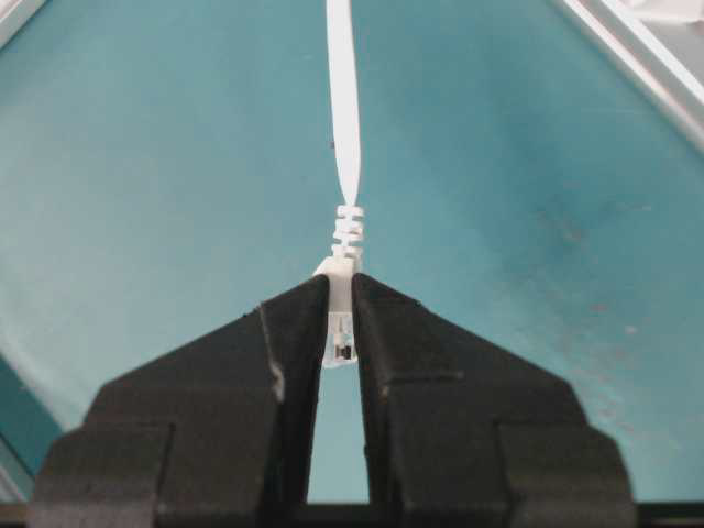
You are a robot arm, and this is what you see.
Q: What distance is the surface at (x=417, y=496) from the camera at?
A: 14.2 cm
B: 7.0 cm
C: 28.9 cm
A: B: 7.0 cm
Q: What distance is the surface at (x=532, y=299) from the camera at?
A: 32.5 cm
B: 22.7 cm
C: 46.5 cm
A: B: 22.7 cm
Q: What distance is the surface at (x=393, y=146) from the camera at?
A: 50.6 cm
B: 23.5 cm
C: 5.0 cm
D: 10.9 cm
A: B: 23.5 cm
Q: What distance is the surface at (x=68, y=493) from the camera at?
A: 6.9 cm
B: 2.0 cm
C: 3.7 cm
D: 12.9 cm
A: A: 6.9 cm
